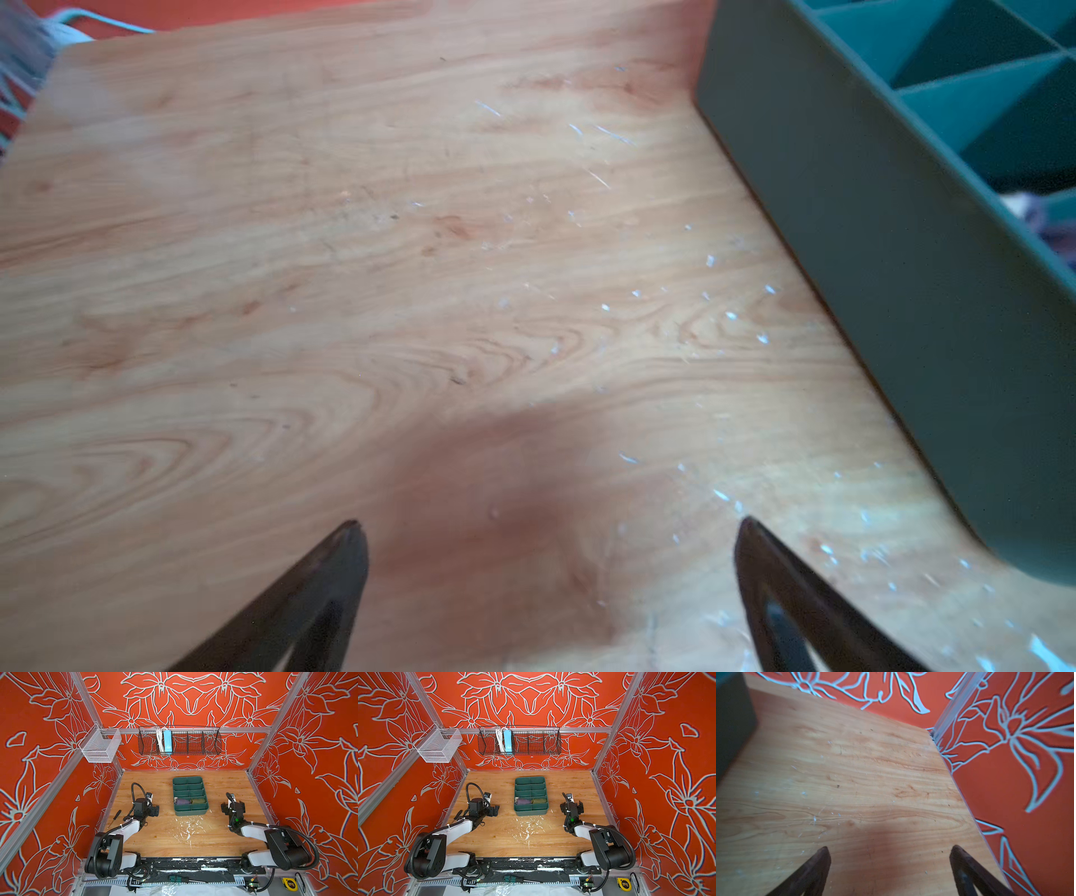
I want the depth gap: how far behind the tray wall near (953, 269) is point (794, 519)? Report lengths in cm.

2.3

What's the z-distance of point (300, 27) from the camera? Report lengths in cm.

31.2

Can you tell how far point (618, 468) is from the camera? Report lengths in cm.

16.4

